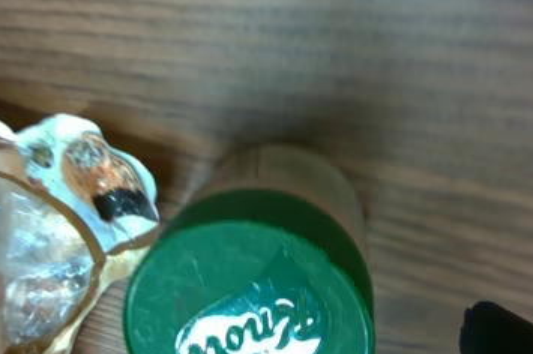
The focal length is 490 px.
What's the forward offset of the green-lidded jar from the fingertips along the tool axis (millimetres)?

19 mm

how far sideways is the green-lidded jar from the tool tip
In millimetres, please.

Right by 5 mm

